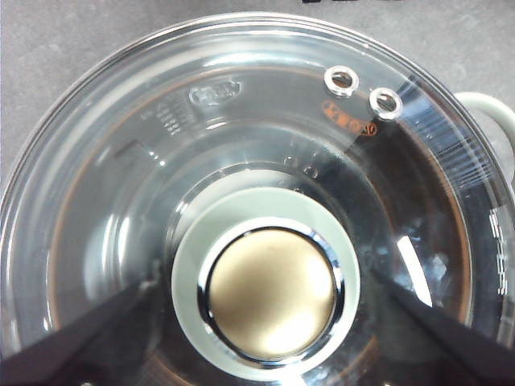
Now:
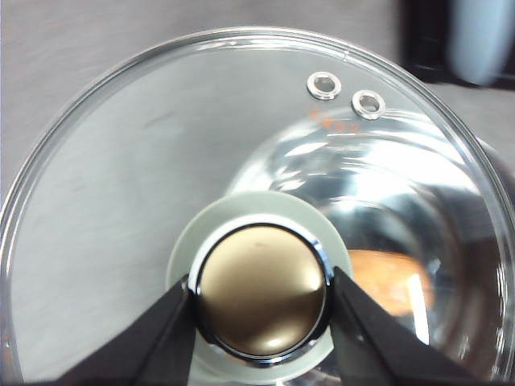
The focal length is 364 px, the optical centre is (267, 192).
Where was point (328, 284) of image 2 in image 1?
on the gripper
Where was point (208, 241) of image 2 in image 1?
moved
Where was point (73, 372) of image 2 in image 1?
on the gripper
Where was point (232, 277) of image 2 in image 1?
moved
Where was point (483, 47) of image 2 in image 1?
out of view
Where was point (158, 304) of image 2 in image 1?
on the gripper
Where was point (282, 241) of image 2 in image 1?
moved
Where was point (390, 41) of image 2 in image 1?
out of view
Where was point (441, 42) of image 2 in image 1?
out of view
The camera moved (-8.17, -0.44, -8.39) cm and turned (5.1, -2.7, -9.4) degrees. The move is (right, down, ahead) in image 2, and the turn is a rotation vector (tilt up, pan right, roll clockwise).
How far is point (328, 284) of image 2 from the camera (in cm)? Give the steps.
Match in image 1: it moves with the camera, so can't triangulate
Depth ≈ 11.4 cm
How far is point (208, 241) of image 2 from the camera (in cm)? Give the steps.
Match in image 1: it moved, so can't triangulate
Depth ≈ 11.7 cm
